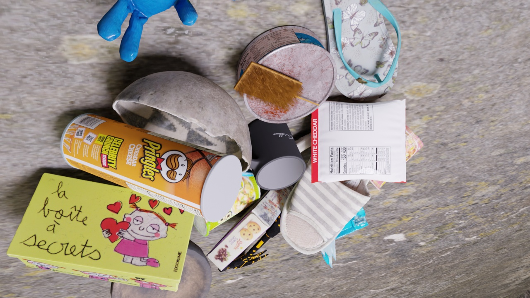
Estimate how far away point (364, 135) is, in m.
0.562
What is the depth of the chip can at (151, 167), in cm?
45.0
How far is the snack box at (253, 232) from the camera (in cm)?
68.9
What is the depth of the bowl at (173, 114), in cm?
47.5
